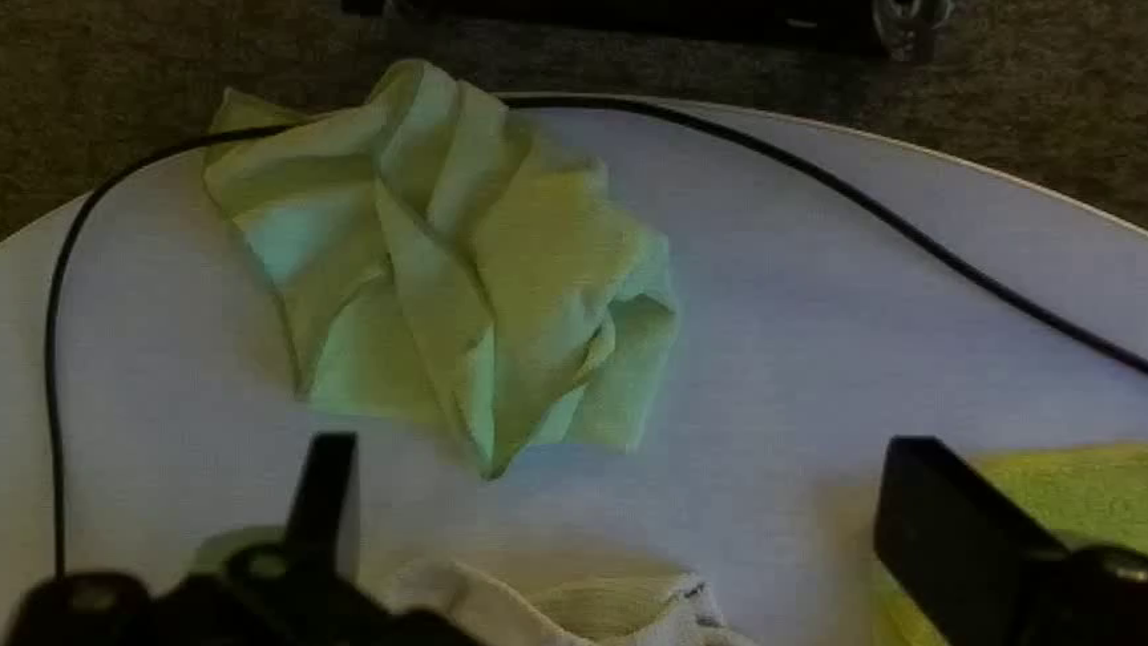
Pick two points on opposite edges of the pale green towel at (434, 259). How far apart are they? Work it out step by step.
Real span ~ 28.3 cm
Edge pixels: (206, 168), (666, 353)
Apparent span = sqrt((666 - 206)**2 + (353 - 168)**2) = 496 px
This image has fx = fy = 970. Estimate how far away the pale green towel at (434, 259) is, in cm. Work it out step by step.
Distance = focal length * real span / apparent span = 970 * 28.3 / 496 = 55.3 cm
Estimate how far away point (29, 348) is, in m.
0.63
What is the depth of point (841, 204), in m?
0.49
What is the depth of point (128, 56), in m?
1.35
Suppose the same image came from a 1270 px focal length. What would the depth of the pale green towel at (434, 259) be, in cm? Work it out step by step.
Distance = focal length * real span / apparent span = 1270 * 28.3 / 496 = 72.5 cm
